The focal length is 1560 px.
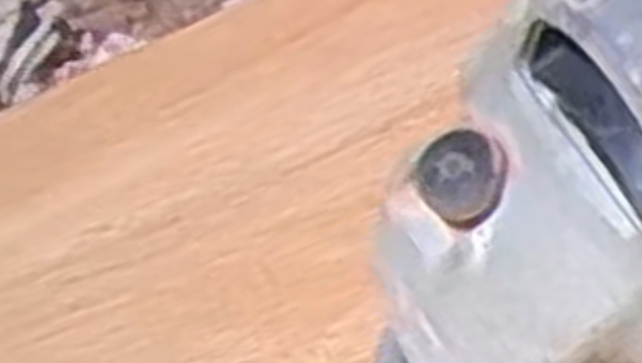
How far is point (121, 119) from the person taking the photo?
15.03 inches

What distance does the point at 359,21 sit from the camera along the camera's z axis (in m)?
0.390

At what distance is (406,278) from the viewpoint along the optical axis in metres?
0.254

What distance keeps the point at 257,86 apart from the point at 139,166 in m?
0.036

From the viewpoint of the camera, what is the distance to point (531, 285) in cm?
23.6

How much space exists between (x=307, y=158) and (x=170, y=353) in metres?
0.059

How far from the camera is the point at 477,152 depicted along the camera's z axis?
0.246 metres

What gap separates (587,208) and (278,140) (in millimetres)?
147

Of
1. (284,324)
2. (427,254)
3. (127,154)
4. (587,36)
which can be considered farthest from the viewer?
(127,154)

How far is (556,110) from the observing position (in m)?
0.241

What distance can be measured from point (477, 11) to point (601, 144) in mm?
159

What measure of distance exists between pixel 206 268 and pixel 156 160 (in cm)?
3.6

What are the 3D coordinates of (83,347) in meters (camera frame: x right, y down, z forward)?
(-0.050, 0.035, 0.336)

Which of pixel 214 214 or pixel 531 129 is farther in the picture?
pixel 214 214

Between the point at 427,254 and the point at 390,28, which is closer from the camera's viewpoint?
the point at 427,254

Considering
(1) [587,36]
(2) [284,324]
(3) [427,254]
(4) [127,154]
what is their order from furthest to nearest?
(4) [127,154], (2) [284,324], (3) [427,254], (1) [587,36]

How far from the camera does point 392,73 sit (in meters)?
0.377

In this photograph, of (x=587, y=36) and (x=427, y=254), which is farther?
(x=427, y=254)

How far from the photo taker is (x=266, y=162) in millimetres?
366

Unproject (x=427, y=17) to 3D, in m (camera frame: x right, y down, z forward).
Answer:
(0.027, -0.041, 0.388)

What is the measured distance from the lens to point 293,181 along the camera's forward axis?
14.19 inches

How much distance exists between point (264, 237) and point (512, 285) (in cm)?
12.1

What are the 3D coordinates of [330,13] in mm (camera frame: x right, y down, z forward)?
(2, -42, 394)
